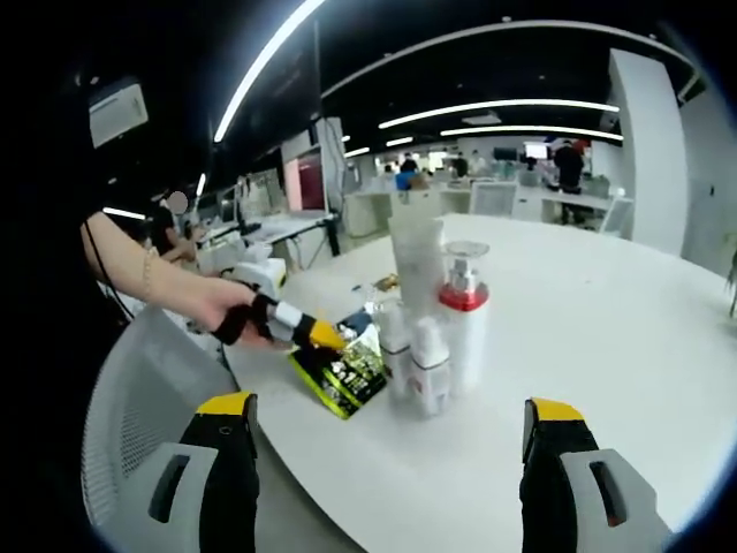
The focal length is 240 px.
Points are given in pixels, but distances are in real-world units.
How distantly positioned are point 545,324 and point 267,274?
422 mm

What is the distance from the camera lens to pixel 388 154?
4.49 meters

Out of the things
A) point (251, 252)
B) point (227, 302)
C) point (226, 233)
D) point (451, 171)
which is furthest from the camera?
point (451, 171)

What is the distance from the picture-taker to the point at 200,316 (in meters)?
0.24

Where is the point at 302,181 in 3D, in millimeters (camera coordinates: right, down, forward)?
(-295, -384, 800)

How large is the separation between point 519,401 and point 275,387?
12.16 inches

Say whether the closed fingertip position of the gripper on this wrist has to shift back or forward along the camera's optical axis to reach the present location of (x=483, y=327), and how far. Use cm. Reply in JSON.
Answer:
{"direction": "forward", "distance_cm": 7.9}

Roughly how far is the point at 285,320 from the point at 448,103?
5129 millimetres

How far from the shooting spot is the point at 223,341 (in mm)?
261

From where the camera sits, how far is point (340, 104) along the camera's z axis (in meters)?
3.63

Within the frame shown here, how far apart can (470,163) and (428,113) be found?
1.47m

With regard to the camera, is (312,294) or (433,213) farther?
(433,213)

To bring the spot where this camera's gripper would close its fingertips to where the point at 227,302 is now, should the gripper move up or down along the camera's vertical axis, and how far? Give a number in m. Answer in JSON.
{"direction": "up", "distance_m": 0.035}

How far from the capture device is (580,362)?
23.4 cm

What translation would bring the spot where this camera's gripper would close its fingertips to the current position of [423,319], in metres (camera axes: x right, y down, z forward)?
(0.021, -0.028, 0.063)

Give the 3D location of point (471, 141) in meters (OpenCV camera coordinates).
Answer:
(1.732, -2.819, 3.895)

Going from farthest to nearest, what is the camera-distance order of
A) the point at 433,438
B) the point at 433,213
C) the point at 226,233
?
the point at 433,213 → the point at 226,233 → the point at 433,438

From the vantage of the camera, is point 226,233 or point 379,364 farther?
point 226,233

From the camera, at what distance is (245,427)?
7.0 cm

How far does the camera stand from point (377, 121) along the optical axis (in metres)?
4.25

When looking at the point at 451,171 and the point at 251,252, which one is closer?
the point at 251,252

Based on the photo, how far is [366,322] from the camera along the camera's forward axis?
0.35m

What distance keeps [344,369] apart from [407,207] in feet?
9.50

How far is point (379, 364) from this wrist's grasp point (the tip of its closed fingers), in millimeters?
178

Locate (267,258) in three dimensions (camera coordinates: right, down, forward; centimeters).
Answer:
(-16.4, -3.9, 32.0)

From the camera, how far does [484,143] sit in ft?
12.38

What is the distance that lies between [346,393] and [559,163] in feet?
12.98
